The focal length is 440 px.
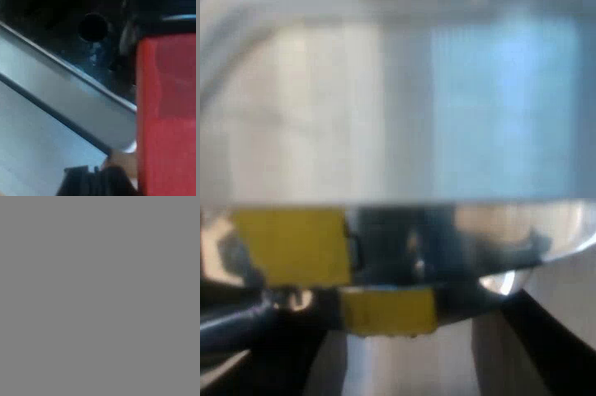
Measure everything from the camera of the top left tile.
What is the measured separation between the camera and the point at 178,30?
103mm

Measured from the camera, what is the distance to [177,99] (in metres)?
0.099

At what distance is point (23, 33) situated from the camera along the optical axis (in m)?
0.260

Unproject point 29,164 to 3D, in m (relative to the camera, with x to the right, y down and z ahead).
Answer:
(-0.038, 0.037, 0.241)

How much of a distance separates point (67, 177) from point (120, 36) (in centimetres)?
16.4

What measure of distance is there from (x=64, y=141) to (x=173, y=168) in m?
0.155

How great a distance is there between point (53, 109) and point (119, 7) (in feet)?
0.242

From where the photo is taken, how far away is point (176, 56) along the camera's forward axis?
0.334ft

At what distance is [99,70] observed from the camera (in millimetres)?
253

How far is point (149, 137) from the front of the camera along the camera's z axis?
9.7cm

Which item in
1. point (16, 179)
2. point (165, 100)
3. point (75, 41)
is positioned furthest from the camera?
point (75, 41)

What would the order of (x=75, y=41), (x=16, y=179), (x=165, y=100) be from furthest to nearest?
(x=75, y=41)
(x=16, y=179)
(x=165, y=100)

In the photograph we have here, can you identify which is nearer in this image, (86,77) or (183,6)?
(183,6)

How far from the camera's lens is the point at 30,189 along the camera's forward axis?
9.34 inches

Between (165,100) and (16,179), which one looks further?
(16,179)

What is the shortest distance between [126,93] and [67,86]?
34mm

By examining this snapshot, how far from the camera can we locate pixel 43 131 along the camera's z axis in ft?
0.811

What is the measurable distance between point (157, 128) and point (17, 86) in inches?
6.70

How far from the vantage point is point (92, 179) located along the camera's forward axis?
0.107 metres

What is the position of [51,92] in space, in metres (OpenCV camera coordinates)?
(-0.027, -0.003, 0.253)

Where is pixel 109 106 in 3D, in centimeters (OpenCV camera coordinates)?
(0.7, 0.5, 24.9)

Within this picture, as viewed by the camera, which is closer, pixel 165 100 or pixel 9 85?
pixel 165 100

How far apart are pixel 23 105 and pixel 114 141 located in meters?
0.056
